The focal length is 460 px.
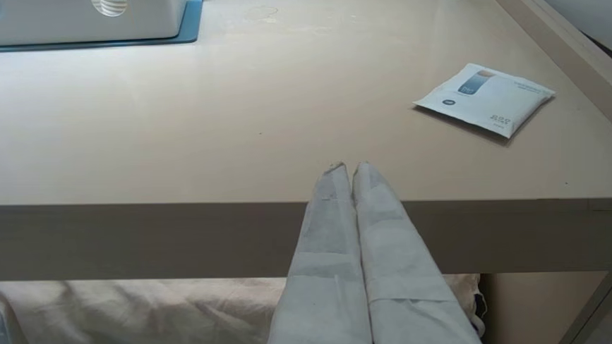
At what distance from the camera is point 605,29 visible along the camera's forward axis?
56.0 cm

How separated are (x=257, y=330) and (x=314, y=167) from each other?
362 millimetres

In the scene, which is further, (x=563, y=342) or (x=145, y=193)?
(x=563, y=342)

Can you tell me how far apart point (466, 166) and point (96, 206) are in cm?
30.3

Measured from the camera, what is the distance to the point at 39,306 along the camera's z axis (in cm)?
66.2

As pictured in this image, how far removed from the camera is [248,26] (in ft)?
2.096

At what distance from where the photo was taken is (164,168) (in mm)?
395

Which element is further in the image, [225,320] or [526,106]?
[225,320]

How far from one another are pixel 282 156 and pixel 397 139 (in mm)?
107

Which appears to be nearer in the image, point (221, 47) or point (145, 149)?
point (145, 149)

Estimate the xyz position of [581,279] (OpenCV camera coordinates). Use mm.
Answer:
(296, 116, 486)

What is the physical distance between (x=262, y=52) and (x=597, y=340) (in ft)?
2.239

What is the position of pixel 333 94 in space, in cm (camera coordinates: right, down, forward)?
(2.9, -8.0, 49.1)

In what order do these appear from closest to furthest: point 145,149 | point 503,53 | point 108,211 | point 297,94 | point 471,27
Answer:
point 108,211, point 145,149, point 297,94, point 503,53, point 471,27

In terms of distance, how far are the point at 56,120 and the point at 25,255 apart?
13.5 centimetres

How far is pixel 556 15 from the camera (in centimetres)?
60.1

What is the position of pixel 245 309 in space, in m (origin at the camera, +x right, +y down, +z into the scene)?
(-0.087, 0.200, 0.661)

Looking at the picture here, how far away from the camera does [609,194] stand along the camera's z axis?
0.369 meters

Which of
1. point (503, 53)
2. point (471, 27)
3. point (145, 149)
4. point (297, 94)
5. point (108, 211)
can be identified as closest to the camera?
point (108, 211)

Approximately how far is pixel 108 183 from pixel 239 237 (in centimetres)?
11.5

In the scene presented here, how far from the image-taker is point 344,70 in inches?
21.06

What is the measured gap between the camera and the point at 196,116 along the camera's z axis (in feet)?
1.506

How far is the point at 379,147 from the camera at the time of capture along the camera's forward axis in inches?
16.41
